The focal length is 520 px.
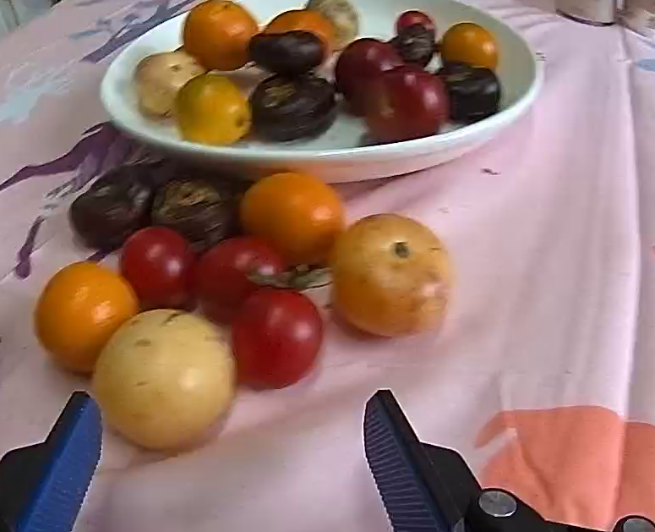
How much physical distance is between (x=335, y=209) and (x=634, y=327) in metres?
0.12

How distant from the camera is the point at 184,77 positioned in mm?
266

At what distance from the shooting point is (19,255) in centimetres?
21.8

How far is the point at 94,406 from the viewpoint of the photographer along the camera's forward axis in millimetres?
108

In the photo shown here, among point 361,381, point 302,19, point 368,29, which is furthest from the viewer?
point 368,29

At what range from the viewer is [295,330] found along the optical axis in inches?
6.09

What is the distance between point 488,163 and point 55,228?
0.22 meters

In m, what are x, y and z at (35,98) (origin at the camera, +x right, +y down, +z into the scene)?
(-0.223, -0.133, 0.345)

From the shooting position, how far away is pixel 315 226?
18.8cm

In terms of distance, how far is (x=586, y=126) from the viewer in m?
0.27

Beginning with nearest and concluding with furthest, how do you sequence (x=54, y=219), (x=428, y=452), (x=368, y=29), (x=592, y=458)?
1. (x=428, y=452)
2. (x=592, y=458)
3. (x=54, y=219)
4. (x=368, y=29)

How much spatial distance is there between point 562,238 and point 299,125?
133 millimetres

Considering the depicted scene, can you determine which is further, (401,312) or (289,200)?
(289,200)

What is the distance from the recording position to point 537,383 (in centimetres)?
15.6

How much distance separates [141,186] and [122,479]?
0.421ft

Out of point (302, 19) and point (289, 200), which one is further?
point (302, 19)

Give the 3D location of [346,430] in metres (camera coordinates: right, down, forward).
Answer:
(0.007, 0.049, 0.149)

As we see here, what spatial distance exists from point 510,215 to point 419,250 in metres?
0.07

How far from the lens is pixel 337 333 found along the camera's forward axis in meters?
0.18

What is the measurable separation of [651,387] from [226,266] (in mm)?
154

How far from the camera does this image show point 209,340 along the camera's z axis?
0.15m

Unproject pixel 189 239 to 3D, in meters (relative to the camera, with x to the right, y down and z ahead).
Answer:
(-0.053, -0.010, 0.197)

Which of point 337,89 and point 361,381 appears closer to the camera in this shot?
point 361,381
